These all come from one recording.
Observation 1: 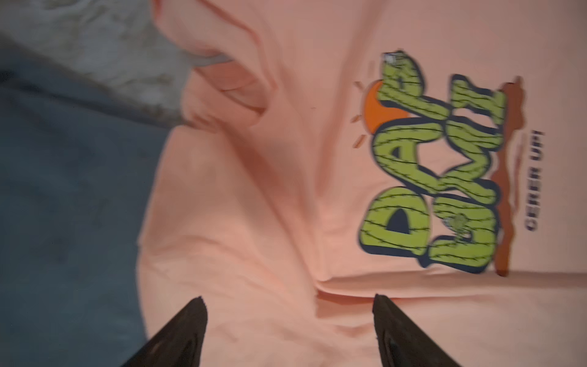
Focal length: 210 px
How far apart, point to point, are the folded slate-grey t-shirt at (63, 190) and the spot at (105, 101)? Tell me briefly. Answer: They're about 71 mm apart.
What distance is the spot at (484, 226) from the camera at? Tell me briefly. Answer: 218 mm.
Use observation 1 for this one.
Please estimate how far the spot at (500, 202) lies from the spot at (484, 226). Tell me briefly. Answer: Approximately 32 mm.
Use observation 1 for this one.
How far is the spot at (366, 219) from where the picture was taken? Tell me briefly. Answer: That's 199 mm.
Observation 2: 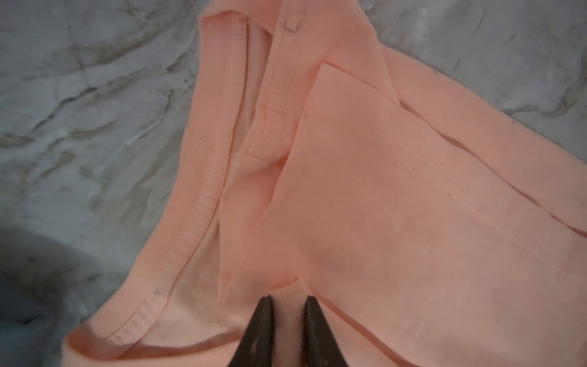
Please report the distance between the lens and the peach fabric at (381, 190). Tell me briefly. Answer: It's 107 mm away.
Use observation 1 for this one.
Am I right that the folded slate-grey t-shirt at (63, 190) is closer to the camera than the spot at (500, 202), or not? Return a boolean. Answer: True
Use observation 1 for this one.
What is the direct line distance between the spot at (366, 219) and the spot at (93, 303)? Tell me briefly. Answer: Around 228 mm.
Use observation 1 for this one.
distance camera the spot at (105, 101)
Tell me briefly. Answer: Approximately 165 mm.
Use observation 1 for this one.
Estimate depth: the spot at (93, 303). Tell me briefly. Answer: 149 mm from the camera.
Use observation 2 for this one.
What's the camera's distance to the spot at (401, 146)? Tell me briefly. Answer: 107 mm, roughly.
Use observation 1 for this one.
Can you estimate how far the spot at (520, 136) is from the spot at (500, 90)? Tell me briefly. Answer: Somewhere around 53 mm.
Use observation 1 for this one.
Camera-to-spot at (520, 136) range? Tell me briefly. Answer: Its depth is about 228 mm.
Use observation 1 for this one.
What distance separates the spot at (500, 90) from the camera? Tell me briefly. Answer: Its depth is about 226 mm.
